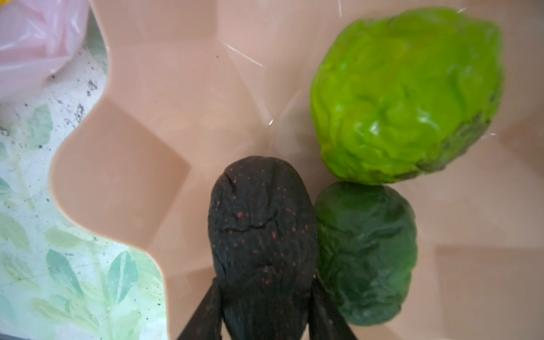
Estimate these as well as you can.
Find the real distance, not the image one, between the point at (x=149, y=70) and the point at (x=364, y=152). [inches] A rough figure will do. 4 inches
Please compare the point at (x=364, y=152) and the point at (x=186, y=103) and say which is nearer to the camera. the point at (x=364, y=152)
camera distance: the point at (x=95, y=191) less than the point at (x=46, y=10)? yes
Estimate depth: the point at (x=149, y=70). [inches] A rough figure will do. 3 inches
